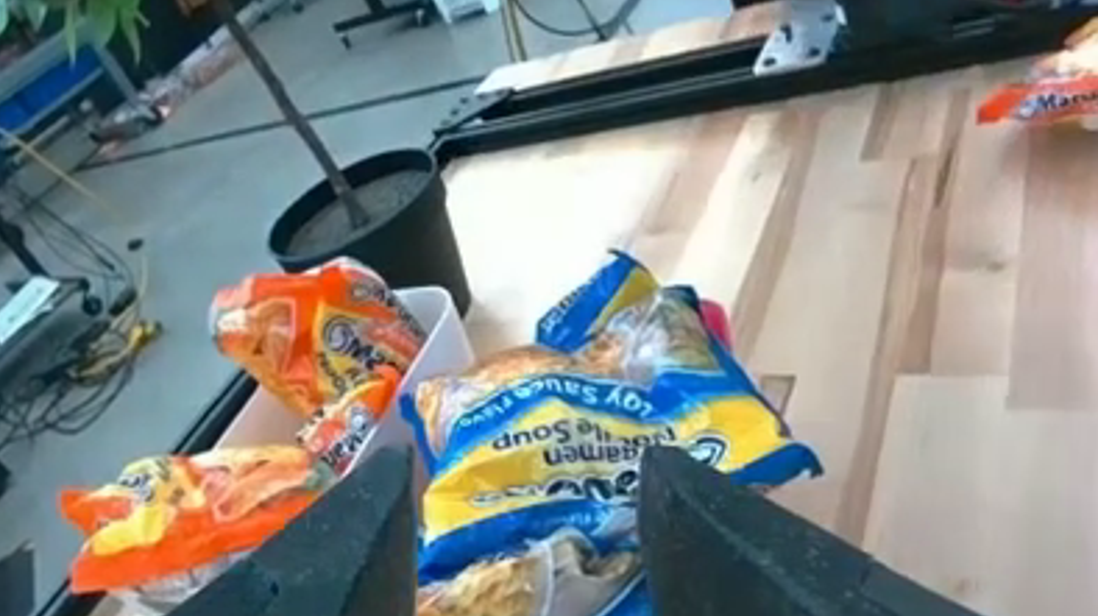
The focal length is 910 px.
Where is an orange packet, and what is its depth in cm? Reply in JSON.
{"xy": [190, 511], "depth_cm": 37.7}
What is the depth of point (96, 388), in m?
3.099
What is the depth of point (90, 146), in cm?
558.7
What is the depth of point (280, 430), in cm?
52.5
